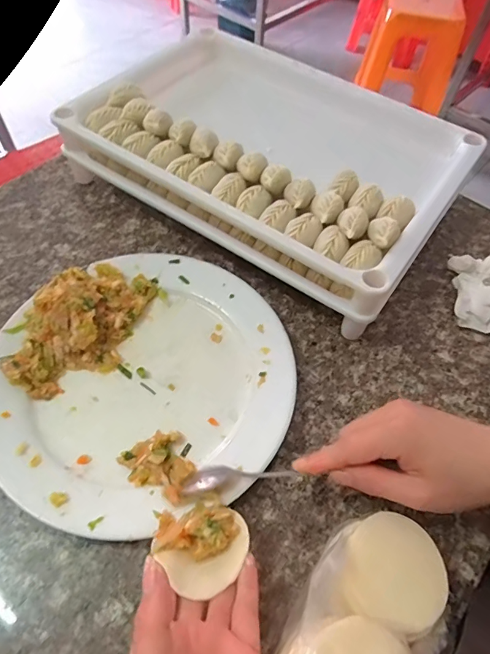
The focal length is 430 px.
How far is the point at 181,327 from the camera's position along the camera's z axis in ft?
1.30

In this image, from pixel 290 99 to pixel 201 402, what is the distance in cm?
38.1

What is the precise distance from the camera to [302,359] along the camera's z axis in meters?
0.40

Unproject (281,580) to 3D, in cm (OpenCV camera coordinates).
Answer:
(2.6, 17.7, 29.7)

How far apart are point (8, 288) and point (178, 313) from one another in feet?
0.56

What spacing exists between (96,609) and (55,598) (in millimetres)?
29

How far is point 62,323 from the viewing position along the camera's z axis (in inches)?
13.94

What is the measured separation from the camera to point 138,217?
49.0 centimetres

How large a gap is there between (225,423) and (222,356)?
62 mm

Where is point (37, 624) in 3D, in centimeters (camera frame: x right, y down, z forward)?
(-13.5, 19.4, 27.9)

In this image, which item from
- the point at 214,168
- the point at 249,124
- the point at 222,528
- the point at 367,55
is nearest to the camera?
the point at 222,528

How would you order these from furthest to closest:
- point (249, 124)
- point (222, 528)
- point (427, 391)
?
point (249, 124) → point (427, 391) → point (222, 528)

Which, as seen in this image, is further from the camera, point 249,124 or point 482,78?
point 482,78

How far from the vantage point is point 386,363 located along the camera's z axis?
1.302ft

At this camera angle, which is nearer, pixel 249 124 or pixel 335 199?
pixel 335 199

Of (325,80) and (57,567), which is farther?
(325,80)

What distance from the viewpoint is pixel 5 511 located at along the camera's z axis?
0.32 m

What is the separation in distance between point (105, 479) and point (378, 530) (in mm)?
196

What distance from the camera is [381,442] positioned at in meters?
0.27

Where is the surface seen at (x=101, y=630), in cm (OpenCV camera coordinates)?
(-9.4, 19.8, 27.9)

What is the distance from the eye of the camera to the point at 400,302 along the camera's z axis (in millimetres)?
437

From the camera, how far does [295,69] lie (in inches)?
20.17
